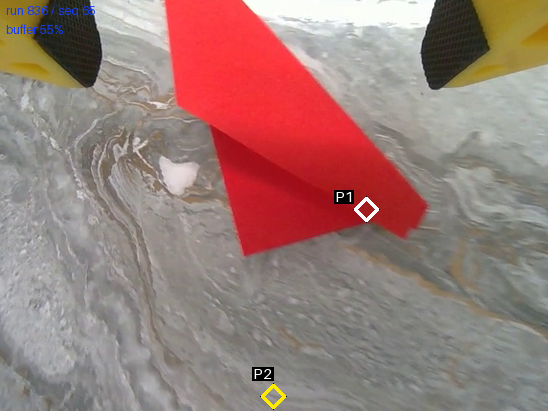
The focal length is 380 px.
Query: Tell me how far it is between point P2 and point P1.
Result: Close to 9.5 centimetres.
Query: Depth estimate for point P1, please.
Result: Estimated at 16.0 centimetres.
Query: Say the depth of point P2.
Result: Somewhere near 17.1 centimetres.
